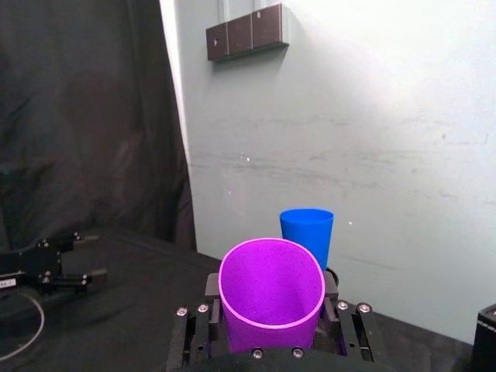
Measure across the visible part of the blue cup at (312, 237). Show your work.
Real size ≈ 5.4 cm
Edges: (282, 233), (330, 240)
Size in pixels = √((330 − 282)² + (240 − 233)²) = 49 px
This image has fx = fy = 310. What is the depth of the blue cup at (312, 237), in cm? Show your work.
Depth = focal length × real size / size in pixels = 310 × 5.4 / 49 = 34.2 cm
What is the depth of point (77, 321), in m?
0.463
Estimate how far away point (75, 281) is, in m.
0.390
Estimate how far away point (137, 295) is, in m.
0.533
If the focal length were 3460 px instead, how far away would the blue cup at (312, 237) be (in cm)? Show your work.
Depth = focal length × real size / size in pixels = 3460 × 5.4 / 49 = 381.3 cm
